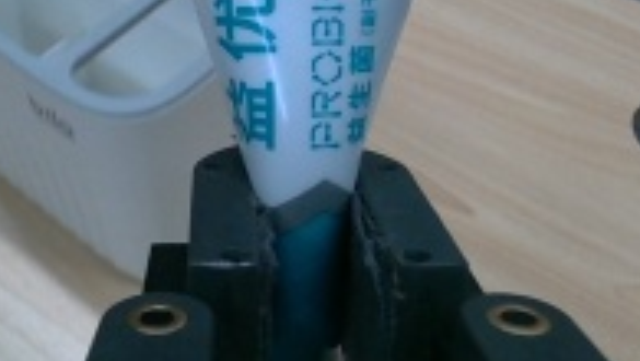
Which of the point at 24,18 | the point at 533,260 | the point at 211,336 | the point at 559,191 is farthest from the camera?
the point at 559,191

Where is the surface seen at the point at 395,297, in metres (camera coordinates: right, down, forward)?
(0.008, 0.012, 0.077)

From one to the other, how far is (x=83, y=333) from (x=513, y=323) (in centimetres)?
23.2

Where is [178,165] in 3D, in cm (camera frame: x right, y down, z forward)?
(-4.6, -0.5, 22.9)

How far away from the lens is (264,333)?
0.080m

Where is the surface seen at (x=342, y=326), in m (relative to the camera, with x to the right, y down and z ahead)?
(0.003, 0.019, 0.096)

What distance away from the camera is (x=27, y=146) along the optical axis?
0.251m

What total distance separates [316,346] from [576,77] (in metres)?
0.326

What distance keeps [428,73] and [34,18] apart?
0.644 ft

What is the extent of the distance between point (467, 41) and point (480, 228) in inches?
4.72

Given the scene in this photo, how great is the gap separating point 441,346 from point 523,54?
336mm

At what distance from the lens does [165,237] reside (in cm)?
26.1

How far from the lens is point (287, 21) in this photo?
0.078m

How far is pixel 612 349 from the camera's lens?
29.3 cm

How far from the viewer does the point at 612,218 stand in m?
0.331

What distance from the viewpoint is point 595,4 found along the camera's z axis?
42.0cm

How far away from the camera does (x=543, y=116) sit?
1.196 feet

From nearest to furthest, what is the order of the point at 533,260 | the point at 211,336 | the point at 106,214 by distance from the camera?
1. the point at 211,336
2. the point at 106,214
3. the point at 533,260

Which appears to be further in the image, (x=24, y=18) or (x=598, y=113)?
(x=598, y=113)

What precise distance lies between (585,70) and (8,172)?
29.1 cm

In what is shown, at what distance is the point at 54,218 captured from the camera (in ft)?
0.991

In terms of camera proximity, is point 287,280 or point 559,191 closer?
point 287,280

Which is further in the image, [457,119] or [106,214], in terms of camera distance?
[457,119]
